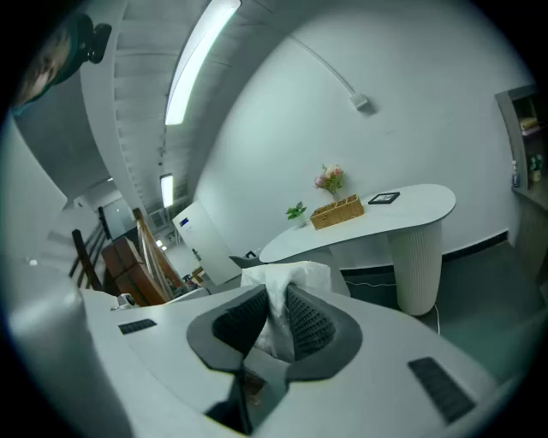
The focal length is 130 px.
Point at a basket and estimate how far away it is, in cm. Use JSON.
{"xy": [336, 211], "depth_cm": 72.1}
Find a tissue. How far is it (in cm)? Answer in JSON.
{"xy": [279, 301], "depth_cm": 9.7}
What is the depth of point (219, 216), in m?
2.39
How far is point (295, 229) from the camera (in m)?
1.11
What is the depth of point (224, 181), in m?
1.80
